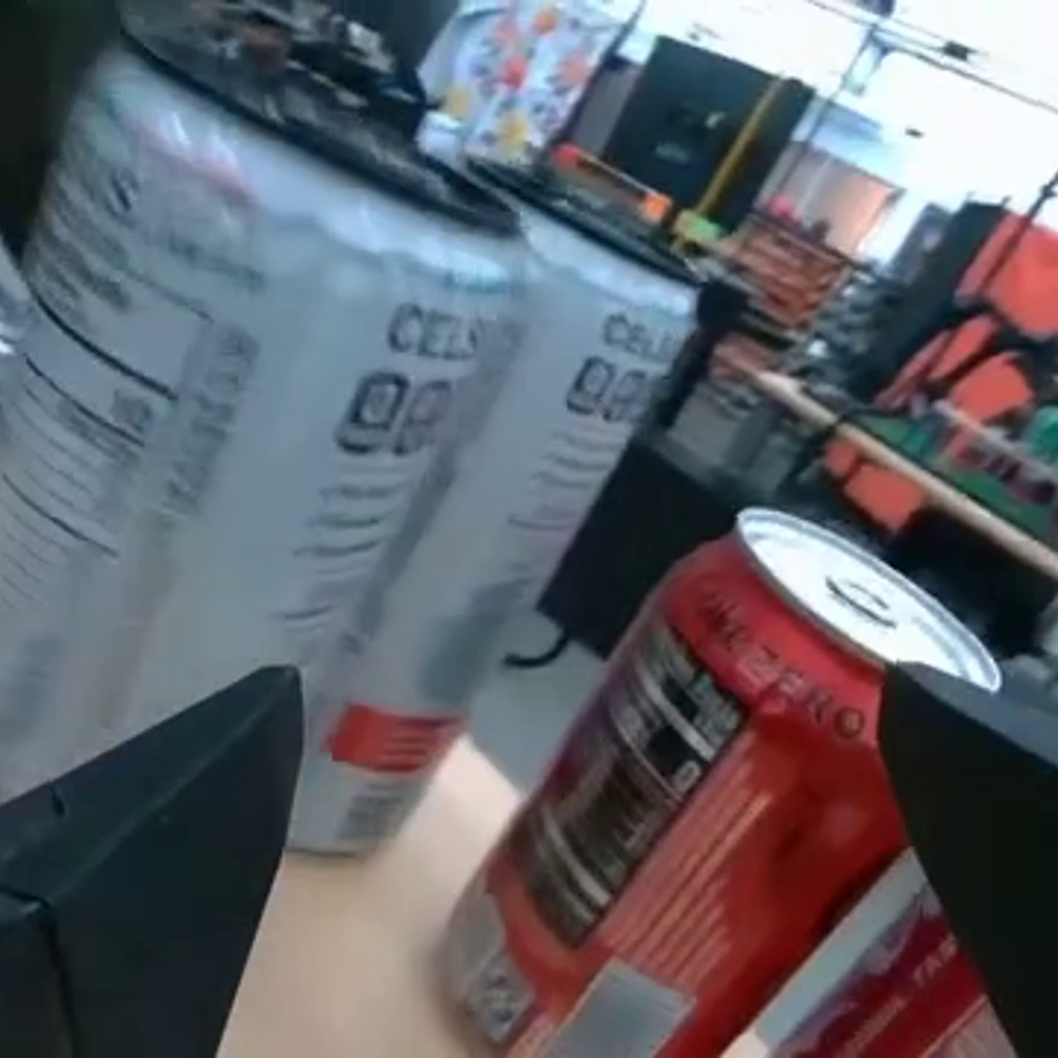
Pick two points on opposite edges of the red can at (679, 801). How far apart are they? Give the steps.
True span ≈ 5.8 cm
Edge pixels: (572, 734), (848, 907)
Span in pixels = √((848 - 572)² + (907 - 734)²) = 326 px
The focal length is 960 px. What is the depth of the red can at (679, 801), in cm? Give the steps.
Distance from the camera = focal length · true span / span in pixels = 960 · 5.8 / 326 = 17.1 cm
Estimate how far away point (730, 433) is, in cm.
288.8
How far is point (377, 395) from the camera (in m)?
0.13
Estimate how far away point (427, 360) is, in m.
0.13
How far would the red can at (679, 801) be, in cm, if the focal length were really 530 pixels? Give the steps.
Distance from the camera = focal length · true span / span in pixels = 530 · 5.8 / 326 = 9.4 cm
